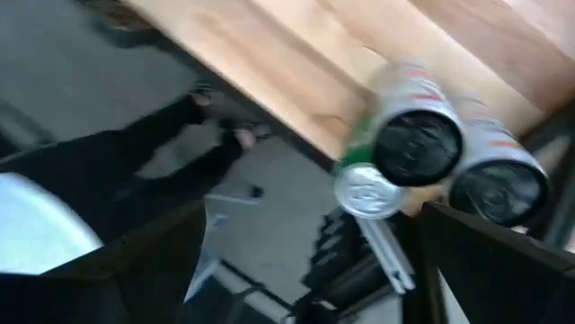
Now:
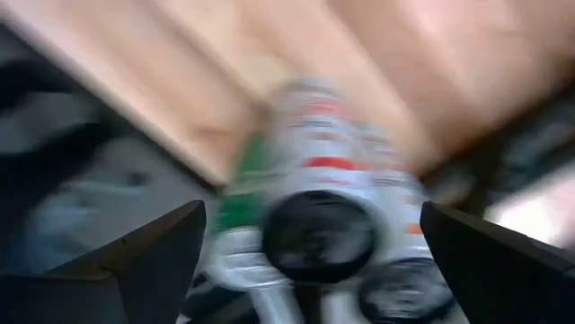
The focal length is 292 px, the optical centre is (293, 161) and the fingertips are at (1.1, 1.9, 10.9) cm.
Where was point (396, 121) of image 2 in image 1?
[484, 86]
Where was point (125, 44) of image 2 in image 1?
[264, 61]
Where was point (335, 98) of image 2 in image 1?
[424, 71]
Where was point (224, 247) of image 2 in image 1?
[345, 183]
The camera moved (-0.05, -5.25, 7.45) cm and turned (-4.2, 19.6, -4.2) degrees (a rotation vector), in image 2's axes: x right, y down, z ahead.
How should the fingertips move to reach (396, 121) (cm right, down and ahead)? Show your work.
Match in image 1: (484, 86)
Lens distortion: small
With the camera's turn undone = (484, 86) rotated by (4.2, -19.6, 4.2) degrees = (371, 84)
Shift in y = 84 − 121 = -37 px
Pixels from centre = 84 − 161 = -77 px
Depth = (focal length × move down − pixels from centre × move ahead) / shift = (292 × (-5.25) − (-77) × 7.45) / (-37) = (-1533 − (-573.65)) / (-37) = -959.35 / (-37) = 25.9 cm
Right of the camera = (x − centre x) × depth / focal length = (396 − 293) × 25.9 / 292 = 9.1 cm
Down from the camera = (y − centre y) × depth / focal length = (121 − 161) × 25.9 / 292 = -3.5 cm
Offset = (right, down, depth) − fingertips = (9.1, -3.5, 25.9) − (1.1, 1.9, 10.9) = (8.0, -5.4, 15.0) cm
Between the fingers? no
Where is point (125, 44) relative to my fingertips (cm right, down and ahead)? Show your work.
Match in image 1: (264, 61)
Lens distortion: small, but there's too little parallax to triangulate reliably
Depth by eye ≈ 22.9 cm
Right of the camera ≈ -13.3 cm
Down from the camera ≈ -9.3 cm
Offset = (right, down, depth) − fingertips = (-13.3, -9.3, 22.9) − (1.1, 1.9, 10.9) = (-14.4, -11.2, 12.0) cm
Between the fingers? no
